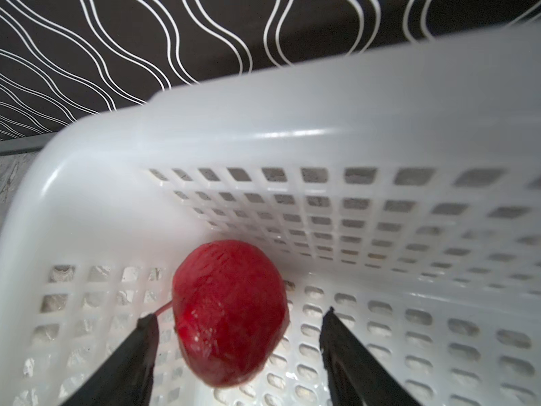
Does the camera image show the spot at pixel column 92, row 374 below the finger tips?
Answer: Yes.
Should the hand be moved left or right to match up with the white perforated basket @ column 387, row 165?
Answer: Going by the photo, right.
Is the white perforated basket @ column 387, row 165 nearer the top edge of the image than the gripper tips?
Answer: Yes.
